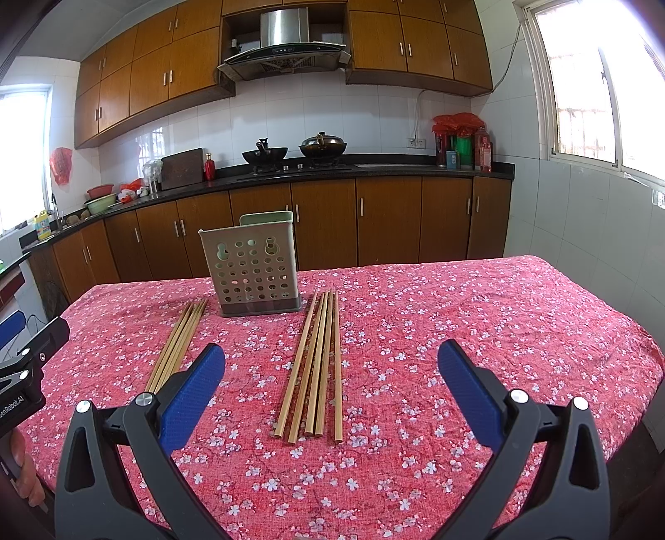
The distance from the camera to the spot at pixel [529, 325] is 30.1 cm.
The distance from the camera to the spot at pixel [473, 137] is 159.7 cm.
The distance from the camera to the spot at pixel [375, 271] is 50.8 cm.
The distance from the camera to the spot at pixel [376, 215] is 153.1 cm.
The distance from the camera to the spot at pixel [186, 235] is 149.2 cm.
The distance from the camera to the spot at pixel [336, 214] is 151.6 cm.
